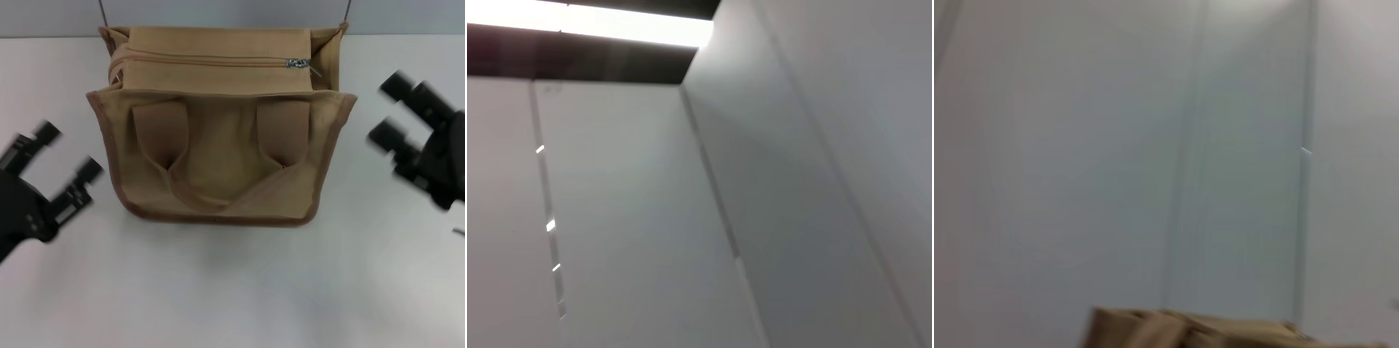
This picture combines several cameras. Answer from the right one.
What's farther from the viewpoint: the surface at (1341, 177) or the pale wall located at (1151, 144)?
the surface at (1341, 177)
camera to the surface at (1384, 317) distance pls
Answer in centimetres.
87.3 centimetres
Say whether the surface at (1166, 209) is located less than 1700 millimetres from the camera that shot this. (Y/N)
Y
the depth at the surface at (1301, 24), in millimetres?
1044 millimetres
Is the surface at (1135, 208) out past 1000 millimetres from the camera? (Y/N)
N
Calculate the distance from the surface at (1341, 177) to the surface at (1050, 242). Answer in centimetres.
70.9 centimetres
